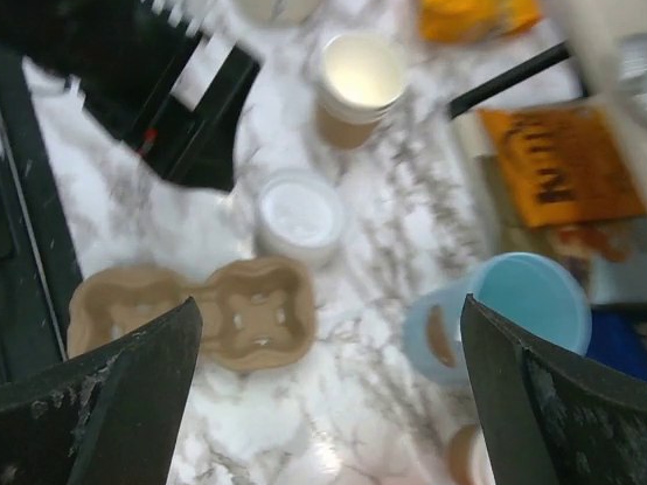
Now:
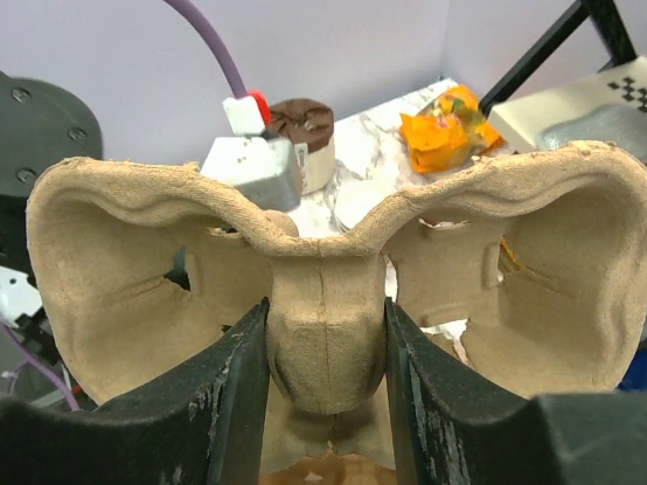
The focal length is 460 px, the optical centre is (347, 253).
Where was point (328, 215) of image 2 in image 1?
[302, 61]
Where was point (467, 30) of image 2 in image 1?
out of view
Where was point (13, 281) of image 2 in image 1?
out of view
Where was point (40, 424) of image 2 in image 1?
on the gripper
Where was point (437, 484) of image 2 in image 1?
on the gripper
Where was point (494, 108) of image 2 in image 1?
out of view
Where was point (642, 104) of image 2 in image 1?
out of view
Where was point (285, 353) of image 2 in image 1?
moved
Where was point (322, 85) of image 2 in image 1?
out of view
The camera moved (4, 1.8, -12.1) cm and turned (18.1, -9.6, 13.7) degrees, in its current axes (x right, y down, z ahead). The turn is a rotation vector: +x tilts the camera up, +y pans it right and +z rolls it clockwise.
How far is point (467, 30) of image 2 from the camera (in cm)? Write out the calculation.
Same point in image 1: out of view, so can't triangulate
Depth by eye ≈ 87.2 cm
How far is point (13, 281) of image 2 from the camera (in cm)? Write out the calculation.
Same point in image 1: out of view, so can't triangulate
Depth by eye ≈ 45.7 cm
